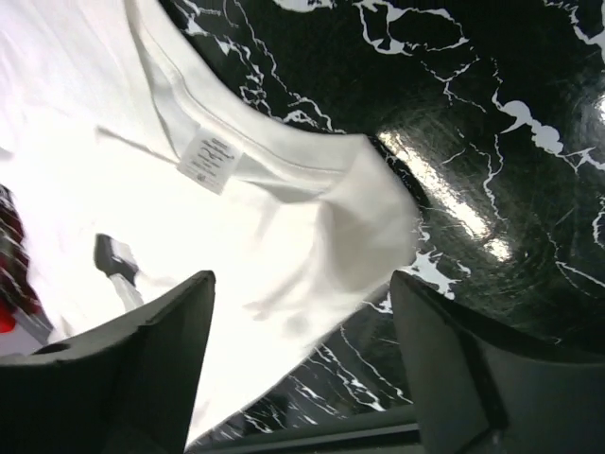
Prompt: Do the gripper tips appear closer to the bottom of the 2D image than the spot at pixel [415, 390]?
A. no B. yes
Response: A

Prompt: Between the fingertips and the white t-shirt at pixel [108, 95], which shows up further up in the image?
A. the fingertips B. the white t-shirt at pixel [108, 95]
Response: B

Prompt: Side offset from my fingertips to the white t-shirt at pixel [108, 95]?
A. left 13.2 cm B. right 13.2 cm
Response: A

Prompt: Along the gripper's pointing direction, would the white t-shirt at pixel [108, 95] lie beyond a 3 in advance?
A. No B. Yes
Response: B

